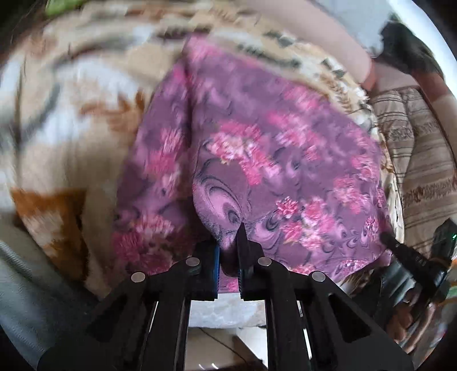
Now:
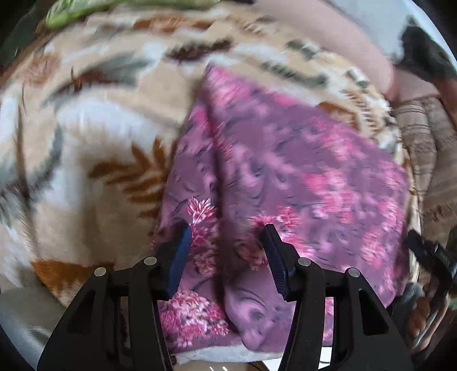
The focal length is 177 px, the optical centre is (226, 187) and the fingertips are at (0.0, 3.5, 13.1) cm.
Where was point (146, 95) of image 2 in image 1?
[134, 61]
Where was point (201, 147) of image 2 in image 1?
[176, 94]
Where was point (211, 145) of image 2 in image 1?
[185, 94]
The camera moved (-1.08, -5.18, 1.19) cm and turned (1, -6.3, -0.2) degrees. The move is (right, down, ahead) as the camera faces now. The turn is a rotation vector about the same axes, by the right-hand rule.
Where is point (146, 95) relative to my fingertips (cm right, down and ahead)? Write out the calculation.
Match in image 1: (134, 61)
Lens distortion: too large to triangulate
Depth ≈ 15.5 cm
Right of the camera ≈ -8.4 cm
Down from the camera ≈ -9.8 cm
From the fingertips = (right, down, depth) − fingertips = (-8.4, -9.8, 15.5) − (0.0, 3.5, 13.1) = (-8.4, -13.3, 2.4) cm
If I closed now, would that point be between the fingertips? no
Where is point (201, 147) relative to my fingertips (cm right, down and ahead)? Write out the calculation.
Match in image 1: (176, 94)
Lens distortion: too large to triangulate
Depth ≈ 13.9 cm
Right of the camera = (x − centre x) × depth ÷ focal length = (201 − 226) × 13.9 ÷ 177 = -2.0 cm
Down from the camera = (y − centre y) × depth ÷ focal length = (147 − 187) × 13.9 ÷ 177 = -3.1 cm
From the fingertips = (right, down, depth) − fingertips = (-2.0, -3.1, 13.9) − (0.0, 3.5, 13.1) = (-2.0, -6.6, 0.8) cm
If I closed now, would that point be between the fingertips? no
